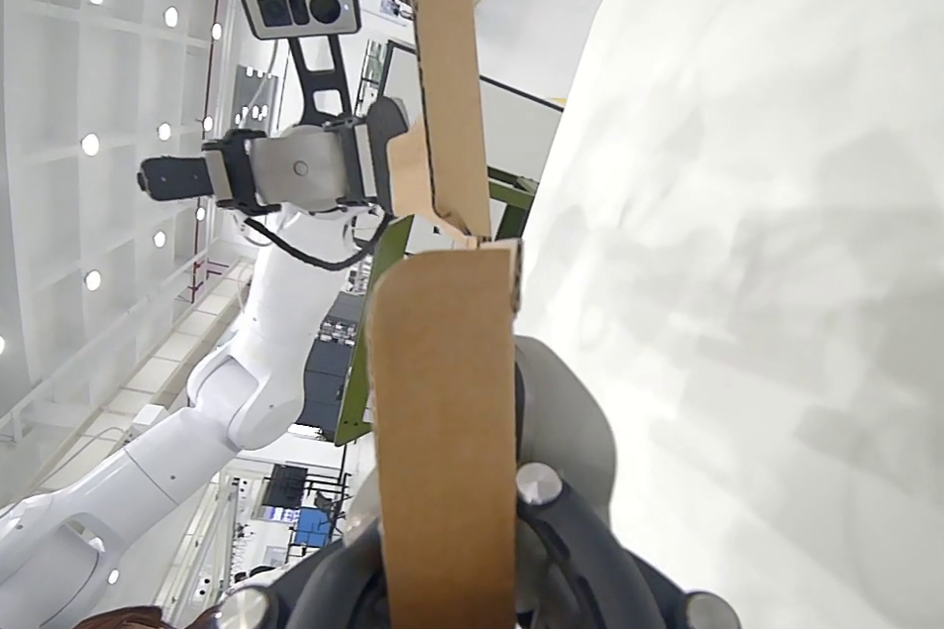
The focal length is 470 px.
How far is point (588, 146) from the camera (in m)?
0.485
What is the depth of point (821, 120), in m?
0.232
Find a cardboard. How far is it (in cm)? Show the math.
Pixel: (442, 314)
Edges: (378, 466), (515, 464)
Size in pixels = √((515 - 378)² + (466 - 464)²) = 137 px
Actual size ≈ 2.2 cm
Depth = focal length · actual size / size in pixels = 470 · 2.2 / 137 = 7.5 cm
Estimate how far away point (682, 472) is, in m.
0.287
